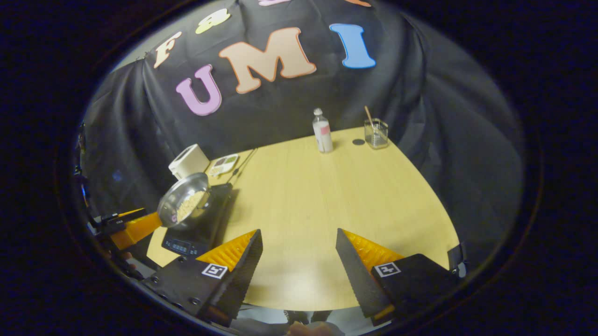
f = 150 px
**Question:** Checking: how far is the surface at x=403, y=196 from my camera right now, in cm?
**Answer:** It's 33.9 cm away.

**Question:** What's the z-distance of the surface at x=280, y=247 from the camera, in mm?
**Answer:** The depth is 316 mm.

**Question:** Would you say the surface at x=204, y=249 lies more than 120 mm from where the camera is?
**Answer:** Yes.

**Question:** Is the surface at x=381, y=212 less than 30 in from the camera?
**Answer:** Yes.

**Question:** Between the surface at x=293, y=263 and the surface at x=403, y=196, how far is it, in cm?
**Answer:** Roughly 34.7 cm.

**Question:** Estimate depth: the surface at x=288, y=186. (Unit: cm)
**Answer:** I'd estimate 48.2 cm.

